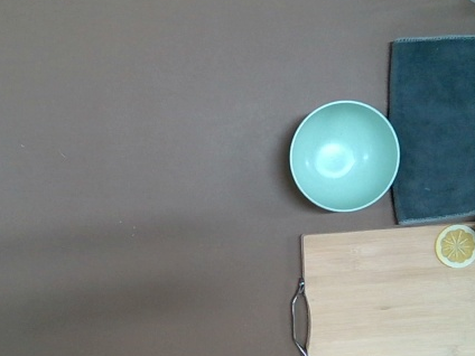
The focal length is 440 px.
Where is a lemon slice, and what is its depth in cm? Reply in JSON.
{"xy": [456, 243], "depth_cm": 57.0}
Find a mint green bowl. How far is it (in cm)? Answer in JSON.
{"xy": [344, 157], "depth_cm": 56.1}
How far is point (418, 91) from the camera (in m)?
0.56
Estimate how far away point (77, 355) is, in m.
0.60
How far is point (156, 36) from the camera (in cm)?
55.5
